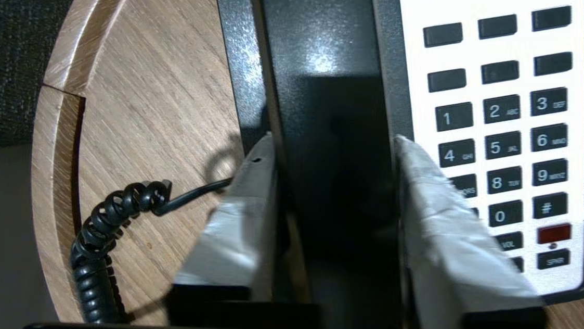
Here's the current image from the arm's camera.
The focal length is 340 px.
Q1. Measured from the camera, is the spot at pixel column 333, row 33 farther than the spot at pixel column 491, row 167?
A1. No.

Q2. Measured from the camera, is the spot at pixel column 410, row 209 farther than the spot at pixel column 436, row 130?
A2. No.

Q3. Measured from the camera, is the spot at pixel column 506, row 155 farther than the spot at pixel column 56, row 61?
A3. No.

Q4. Quick one: depth of the spot at pixel column 169, row 92?
A4. About 180 millimeters.

Q5. Q: distance between the spot at pixel column 56, row 61 and the spot at pixel column 333, row 33?
A5. About 156 millimeters.

Q6. What's the straight distance from the spot at pixel column 410, row 209 over to the spot at pixel column 491, row 167?
A6. About 71 millimeters.

